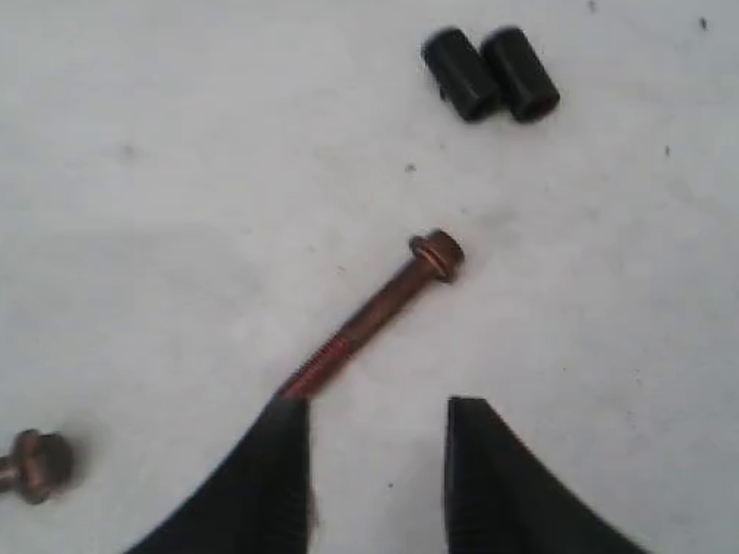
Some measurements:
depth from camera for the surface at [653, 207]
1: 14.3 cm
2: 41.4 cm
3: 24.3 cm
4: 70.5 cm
3
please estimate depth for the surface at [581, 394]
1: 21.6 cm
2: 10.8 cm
1
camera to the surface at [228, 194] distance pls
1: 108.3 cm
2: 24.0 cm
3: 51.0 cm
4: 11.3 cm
2
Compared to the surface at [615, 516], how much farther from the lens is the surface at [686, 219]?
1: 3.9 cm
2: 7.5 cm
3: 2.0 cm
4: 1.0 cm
1
